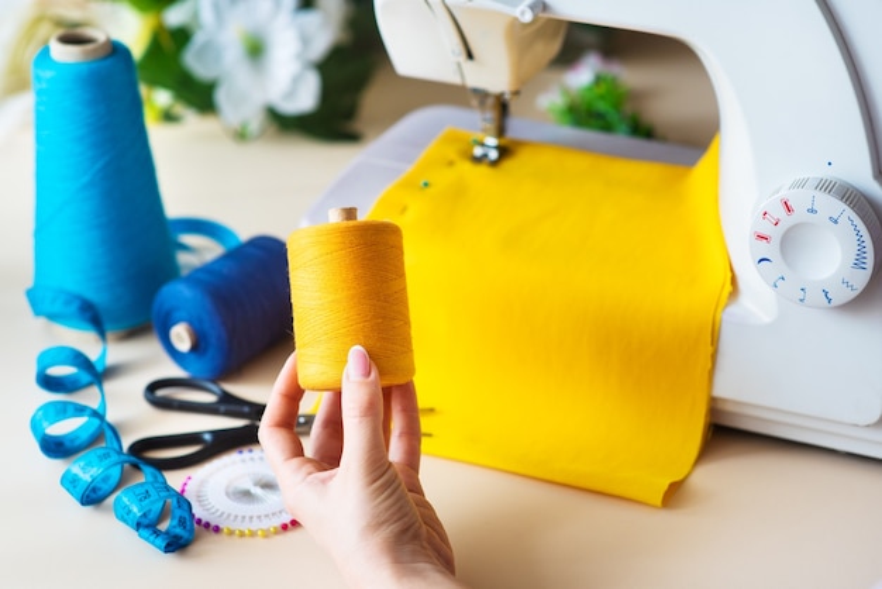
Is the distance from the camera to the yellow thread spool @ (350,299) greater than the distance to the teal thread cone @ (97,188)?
No
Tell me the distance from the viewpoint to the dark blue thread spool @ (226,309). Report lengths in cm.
106.8
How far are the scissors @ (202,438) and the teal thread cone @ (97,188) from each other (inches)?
6.7
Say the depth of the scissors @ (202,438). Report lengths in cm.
102.9
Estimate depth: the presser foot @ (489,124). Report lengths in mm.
1094
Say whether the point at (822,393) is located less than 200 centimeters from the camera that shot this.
Yes
